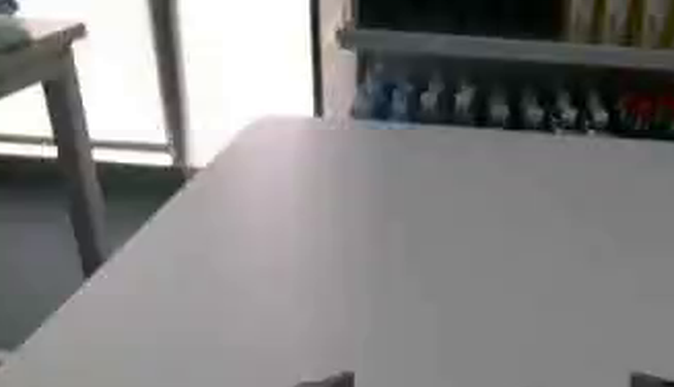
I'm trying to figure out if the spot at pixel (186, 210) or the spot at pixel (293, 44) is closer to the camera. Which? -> the spot at pixel (186, 210)
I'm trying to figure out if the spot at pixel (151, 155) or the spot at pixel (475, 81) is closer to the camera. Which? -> the spot at pixel (475, 81)
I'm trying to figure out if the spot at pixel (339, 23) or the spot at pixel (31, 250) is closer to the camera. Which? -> the spot at pixel (339, 23)
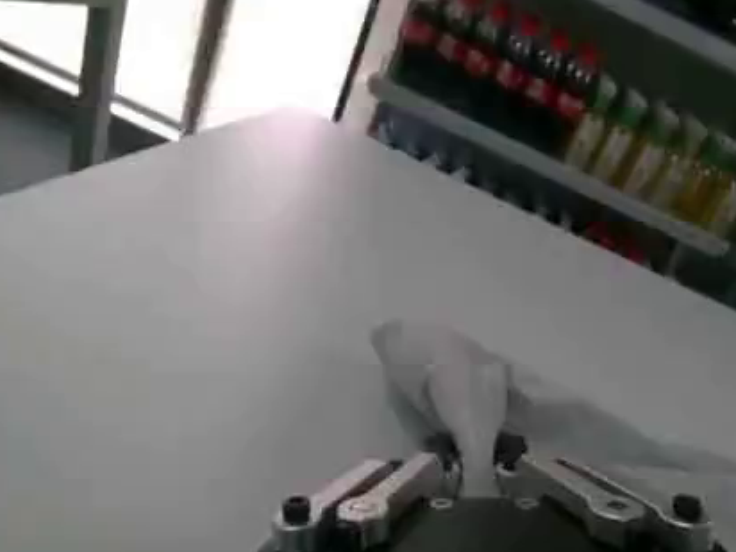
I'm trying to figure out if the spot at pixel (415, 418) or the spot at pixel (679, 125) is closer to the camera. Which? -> the spot at pixel (415, 418)
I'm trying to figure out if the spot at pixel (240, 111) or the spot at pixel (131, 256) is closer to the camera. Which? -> the spot at pixel (131, 256)
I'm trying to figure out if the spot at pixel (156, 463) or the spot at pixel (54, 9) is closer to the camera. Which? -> the spot at pixel (156, 463)
